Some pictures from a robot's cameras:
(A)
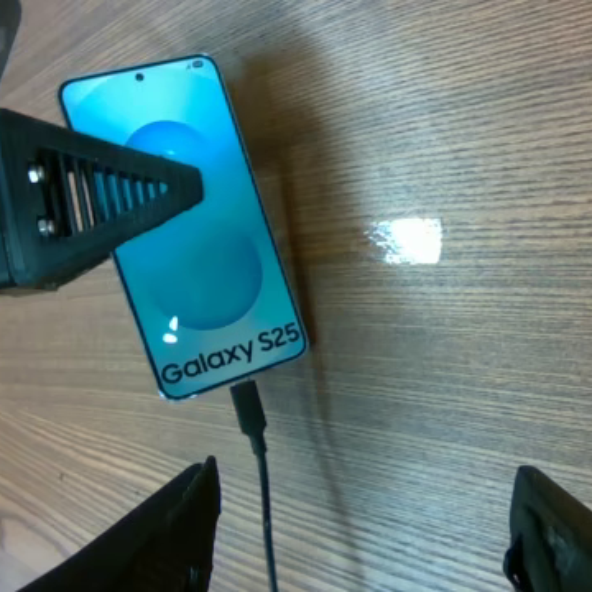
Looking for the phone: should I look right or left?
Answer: Left.
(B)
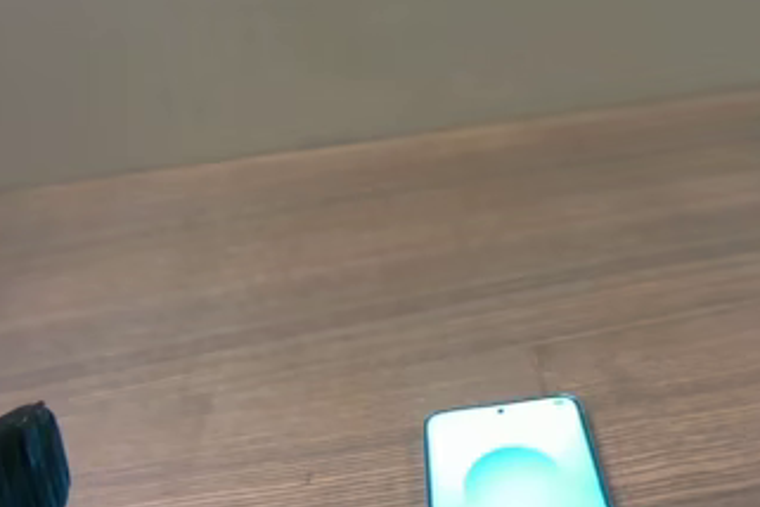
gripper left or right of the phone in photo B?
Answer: Left.
